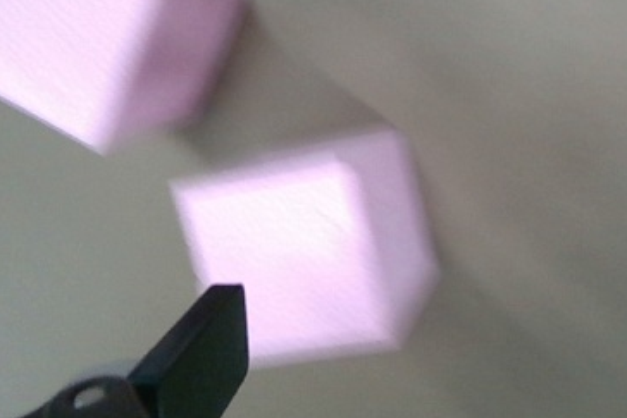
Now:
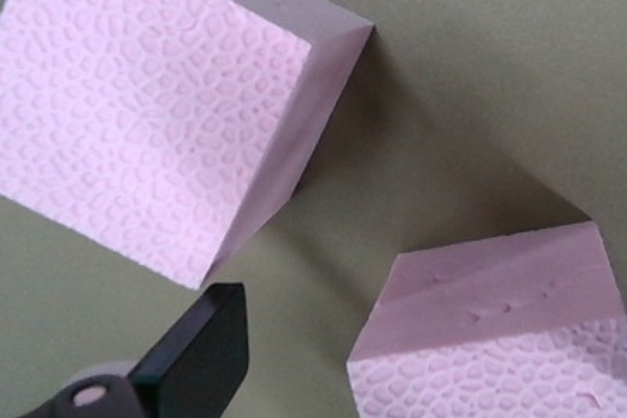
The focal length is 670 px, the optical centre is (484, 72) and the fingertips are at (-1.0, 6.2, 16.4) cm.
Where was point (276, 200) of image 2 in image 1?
[170, 107]
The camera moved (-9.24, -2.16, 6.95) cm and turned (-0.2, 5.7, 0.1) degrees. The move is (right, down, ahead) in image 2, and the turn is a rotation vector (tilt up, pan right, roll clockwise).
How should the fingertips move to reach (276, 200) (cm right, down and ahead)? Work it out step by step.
Match in image 1: (170, 107)
Lens distortion: small
Without the rotation = (170, 107) rotated by (0.2, -5.7, -0.1) degrees = (85, 107)
Disparity in x = 85 - 276 = -191 px
Pixels from centre = 85 - 484 = -399 px
Depth = (focal length * move right - pixels from centre * move ahead) / disparity = (670 * (-9.24) - (-399) * 6.95) / (-191) = (-6190.8 - (-2773.05)) / (-191) = -3417.75 / (-191) = 17.9 cm
Right of the camera = (x - centre x) * depth / focal length = (276 - 484) * 17.9 / 670 = -5.6 cm
Down from the camera = (y - centre y) * depth / focal length = (200 - 72) * 17.9 / 670 = 3.4 cm
Offset = (right, down, depth) - fingertips = (-5.6, 3.4, 17.9) - (-1.0, 6.2, 16.4) = (-4.6, -2.8, 1.5) cm
Would closing now pinch that exact spot? no
